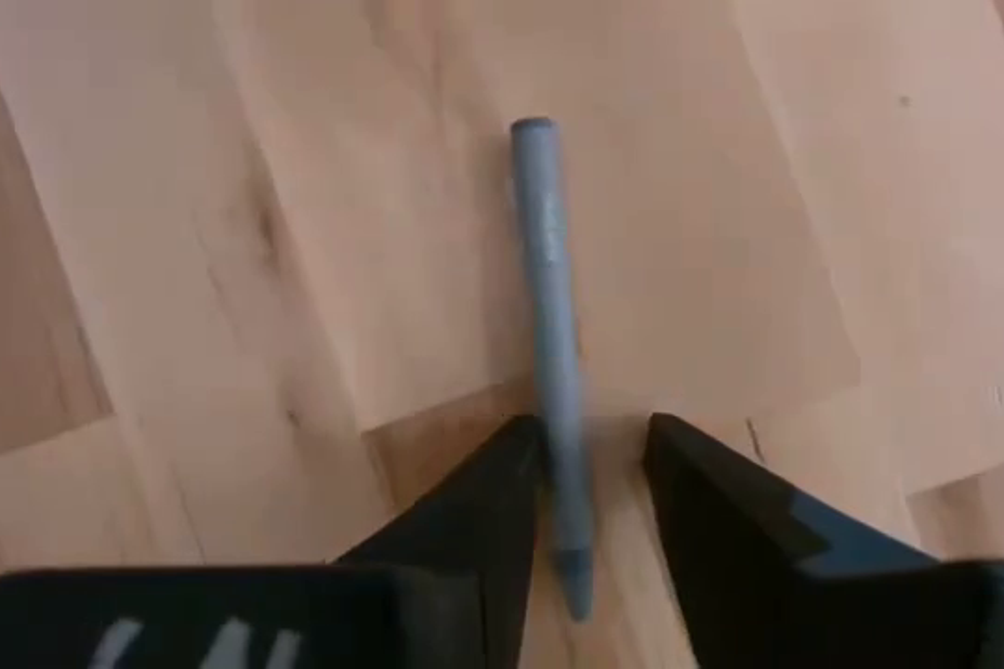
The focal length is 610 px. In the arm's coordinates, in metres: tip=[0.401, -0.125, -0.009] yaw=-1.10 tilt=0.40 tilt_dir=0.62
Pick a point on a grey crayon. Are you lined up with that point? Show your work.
Grey crayon: at (549, 354)
Going straight down, the gripper lands at: (604, 437)
Error right in the picture ≈ -0.010 m
Error up in the picture ≈ 0.015 m
Picture right, in the arm's axes = (cos(yaw), sin(yaw)) = (cos(-1.10), sin(-1.10)) = (0.454, -0.891)
Picture up, in the arm's axes = (-sin(yaw), cos(yaw)) = (0.891, 0.454)
Move = error right * picture right + error up * picture up = -0.010 * (0.454, -0.891) + 0.015 * (0.891, 0.454) = (0.009, 0.016) m
Goal = tip + move = (0.401, -0.125) + (0.009, 0.016) = (0.410, -0.109) m
Distance to move = sqrt(0.009^2 + 0.016^2) = 0.018 m
Lined up (within 0.02 m)? 0.018 < 0.02, so yes
